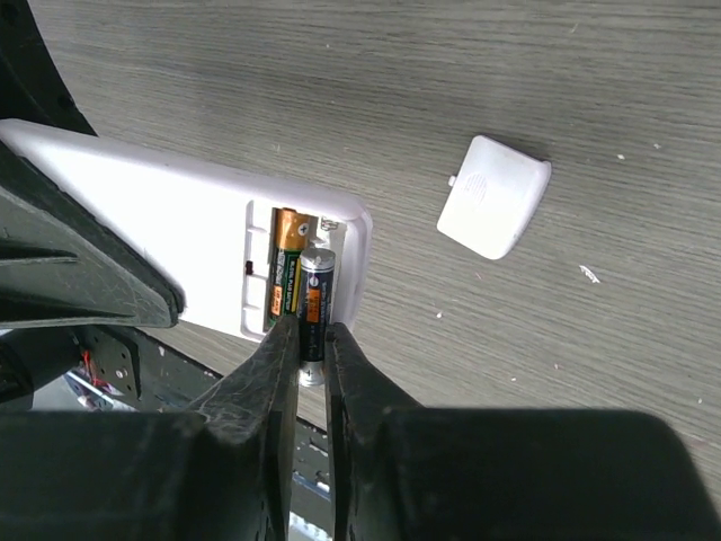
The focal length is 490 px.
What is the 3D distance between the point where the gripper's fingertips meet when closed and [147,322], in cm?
5.6

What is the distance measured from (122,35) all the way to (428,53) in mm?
203

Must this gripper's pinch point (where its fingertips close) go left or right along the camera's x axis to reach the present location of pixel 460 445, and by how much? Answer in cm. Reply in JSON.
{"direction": "right", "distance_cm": 2.2}

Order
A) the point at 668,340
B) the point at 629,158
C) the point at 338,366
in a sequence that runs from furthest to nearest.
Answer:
the point at 668,340, the point at 629,158, the point at 338,366

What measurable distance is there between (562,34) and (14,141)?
195 millimetres

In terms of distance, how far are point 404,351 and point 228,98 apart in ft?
0.583

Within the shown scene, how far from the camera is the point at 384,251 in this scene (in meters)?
0.266

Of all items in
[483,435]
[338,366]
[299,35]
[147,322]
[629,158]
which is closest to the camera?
[483,435]

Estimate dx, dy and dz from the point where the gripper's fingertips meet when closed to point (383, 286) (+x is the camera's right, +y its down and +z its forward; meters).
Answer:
(0.027, -0.008, 0.127)

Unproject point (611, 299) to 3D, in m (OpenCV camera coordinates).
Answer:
(0.108, 0.013, 0.220)

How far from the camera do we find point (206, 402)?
0.080 m

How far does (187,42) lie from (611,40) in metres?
0.215

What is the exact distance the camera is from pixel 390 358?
295 mm

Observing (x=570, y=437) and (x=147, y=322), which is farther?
(x=147, y=322)

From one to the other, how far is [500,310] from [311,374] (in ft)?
0.441

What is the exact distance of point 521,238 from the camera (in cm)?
22.8

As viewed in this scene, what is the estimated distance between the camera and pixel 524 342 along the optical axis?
9.76 inches

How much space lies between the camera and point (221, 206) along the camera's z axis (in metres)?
0.137

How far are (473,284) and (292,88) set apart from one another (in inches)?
5.41

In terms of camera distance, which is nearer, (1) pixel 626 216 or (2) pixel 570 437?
(2) pixel 570 437

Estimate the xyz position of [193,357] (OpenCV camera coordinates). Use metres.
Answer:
(-0.141, 0.073, 0.397)

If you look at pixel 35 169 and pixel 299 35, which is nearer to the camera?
pixel 35 169

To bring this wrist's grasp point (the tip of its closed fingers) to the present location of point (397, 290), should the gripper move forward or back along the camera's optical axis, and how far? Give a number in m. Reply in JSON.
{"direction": "forward", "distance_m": 0.123}

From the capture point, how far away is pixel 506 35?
19.7 cm

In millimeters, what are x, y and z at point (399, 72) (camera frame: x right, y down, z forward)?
(17, -90, 223)

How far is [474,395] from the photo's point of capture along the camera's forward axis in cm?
27.6

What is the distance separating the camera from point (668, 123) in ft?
0.608
